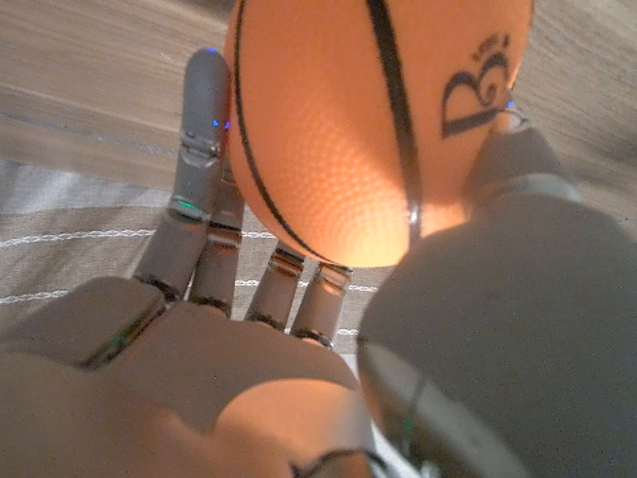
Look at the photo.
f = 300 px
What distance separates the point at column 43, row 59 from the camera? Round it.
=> Its depth is about 22cm.
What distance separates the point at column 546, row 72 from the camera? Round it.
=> Its depth is about 21cm.
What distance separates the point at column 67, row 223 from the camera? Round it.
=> Its depth is about 54cm.
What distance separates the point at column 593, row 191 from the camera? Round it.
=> Its depth is about 40cm.
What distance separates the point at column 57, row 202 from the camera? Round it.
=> Its depth is about 54cm.
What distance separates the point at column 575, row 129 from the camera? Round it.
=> Its depth is about 28cm.
